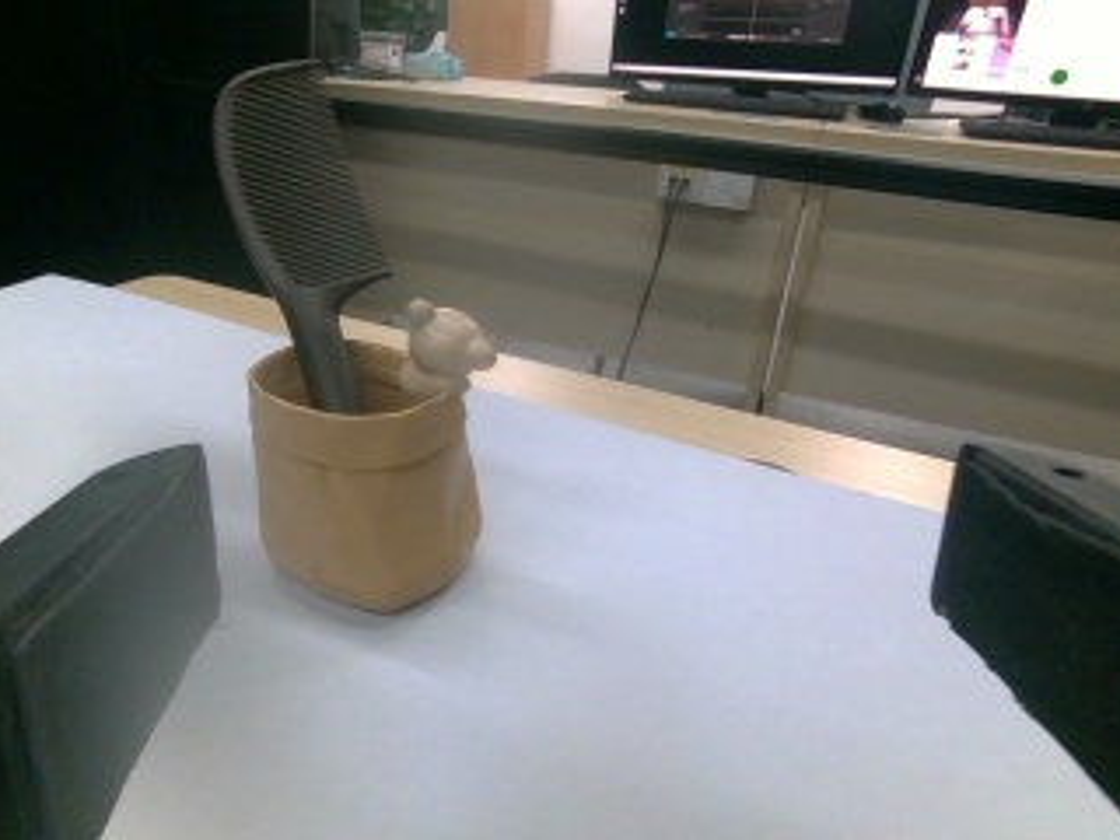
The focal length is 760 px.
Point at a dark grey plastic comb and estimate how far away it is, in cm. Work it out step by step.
Position in the image: (302, 225)
Opposite edges: (254, 258), (367, 220)
Span in pixels = sqrt((367 - 254)^2 + (258 - 220)^2) = 119 px
Real span: about 4.9 cm
Depth = focal length * real span / span in pixels = 760 * 4.9 / 119 = 31.3 cm
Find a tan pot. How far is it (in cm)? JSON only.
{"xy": [365, 477], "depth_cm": 25.0}
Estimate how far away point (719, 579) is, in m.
0.30
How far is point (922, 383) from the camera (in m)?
1.36
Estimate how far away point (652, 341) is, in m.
1.55
